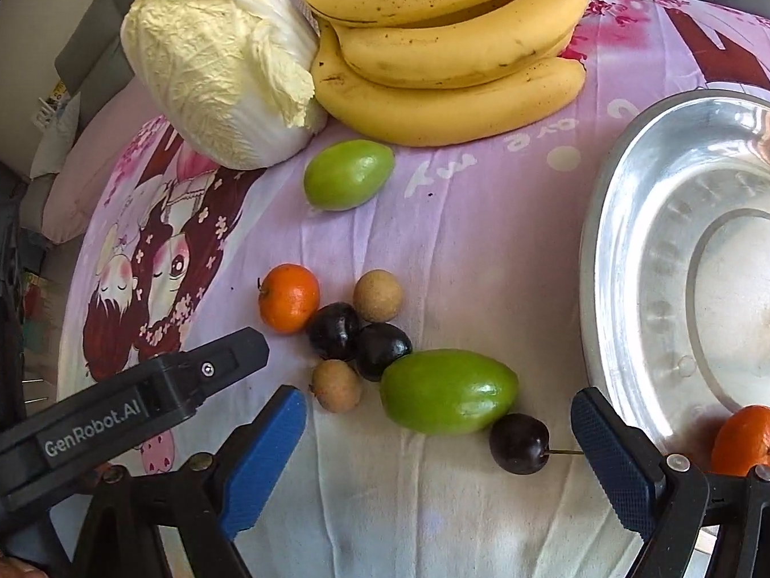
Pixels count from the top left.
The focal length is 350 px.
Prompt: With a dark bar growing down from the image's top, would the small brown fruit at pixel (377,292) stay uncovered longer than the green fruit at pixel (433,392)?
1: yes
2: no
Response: 2

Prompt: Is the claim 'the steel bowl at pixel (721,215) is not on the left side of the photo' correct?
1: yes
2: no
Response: 1

